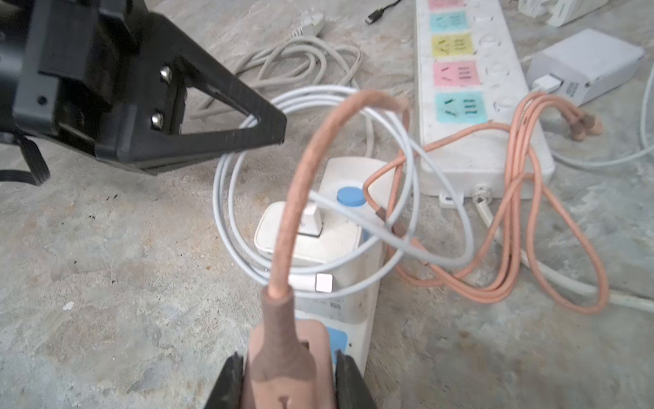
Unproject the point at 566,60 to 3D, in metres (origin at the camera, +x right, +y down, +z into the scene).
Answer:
(0.189, -0.108, 0.274)

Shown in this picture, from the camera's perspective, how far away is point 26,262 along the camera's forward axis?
0.261 m

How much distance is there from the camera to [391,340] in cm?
19.3

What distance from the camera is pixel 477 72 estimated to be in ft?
0.906

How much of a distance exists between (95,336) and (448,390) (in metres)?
0.237

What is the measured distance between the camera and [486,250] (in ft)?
0.656

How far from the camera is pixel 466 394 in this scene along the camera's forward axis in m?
0.175

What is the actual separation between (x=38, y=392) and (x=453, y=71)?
0.391 m

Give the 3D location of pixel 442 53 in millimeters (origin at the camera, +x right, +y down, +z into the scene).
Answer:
(103, -130, 299)

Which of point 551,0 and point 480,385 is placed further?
point 551,0

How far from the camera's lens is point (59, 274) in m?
0.248

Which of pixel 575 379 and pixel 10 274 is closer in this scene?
pixel 575 379

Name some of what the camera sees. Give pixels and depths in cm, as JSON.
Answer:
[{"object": "flat salmon-pink plug", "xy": [287, 385], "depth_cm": 6.7}]

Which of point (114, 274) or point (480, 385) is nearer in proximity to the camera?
point (480, 385)

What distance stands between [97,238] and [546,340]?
340mm

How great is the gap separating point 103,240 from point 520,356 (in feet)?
1.046

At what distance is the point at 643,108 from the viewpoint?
0.866ft

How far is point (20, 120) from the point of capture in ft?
0.324
